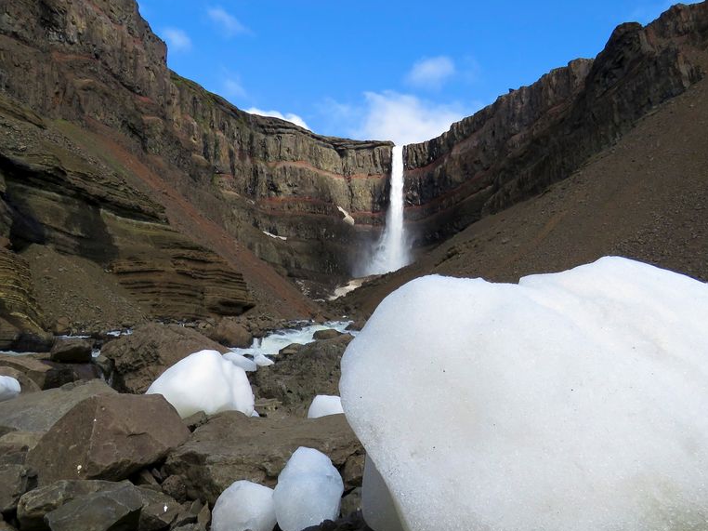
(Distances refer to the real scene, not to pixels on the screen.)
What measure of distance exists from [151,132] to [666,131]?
1308 inches

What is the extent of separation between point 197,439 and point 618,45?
41945 millimetres

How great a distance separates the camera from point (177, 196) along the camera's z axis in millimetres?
30400

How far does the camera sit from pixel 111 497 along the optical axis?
2.52 meters

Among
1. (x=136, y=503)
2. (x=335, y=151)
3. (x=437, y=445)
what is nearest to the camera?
(x=437, y=445)

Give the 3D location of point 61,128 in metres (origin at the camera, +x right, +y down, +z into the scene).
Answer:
(-14.29, -6.67, 23.95)

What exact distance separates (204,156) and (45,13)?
18.5 metres

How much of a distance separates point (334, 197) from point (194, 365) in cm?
5731

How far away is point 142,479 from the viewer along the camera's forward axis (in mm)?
3236

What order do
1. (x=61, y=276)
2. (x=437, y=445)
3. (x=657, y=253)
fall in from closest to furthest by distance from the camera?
1. (x=437, y=445)
2. (x=61, y=276)
3. (x=657, y=253)

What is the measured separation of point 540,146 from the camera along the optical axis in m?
41.5

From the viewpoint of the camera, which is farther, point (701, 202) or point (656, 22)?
point (656, 22)

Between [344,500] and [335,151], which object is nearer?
[344,500]

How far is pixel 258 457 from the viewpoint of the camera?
3.33 m

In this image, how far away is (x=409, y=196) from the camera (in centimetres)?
6182

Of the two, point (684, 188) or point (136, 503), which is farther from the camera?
point (684, 188)

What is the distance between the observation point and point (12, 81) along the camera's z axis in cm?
2272

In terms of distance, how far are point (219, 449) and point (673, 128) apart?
31.9 m

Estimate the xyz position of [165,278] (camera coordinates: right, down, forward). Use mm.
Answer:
(-6974, 490, 17996)

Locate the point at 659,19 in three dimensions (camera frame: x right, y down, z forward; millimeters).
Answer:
(22078, -17733, 35089)

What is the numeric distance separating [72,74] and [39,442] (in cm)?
3393

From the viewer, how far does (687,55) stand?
31517 millimetres

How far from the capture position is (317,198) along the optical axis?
59342mm
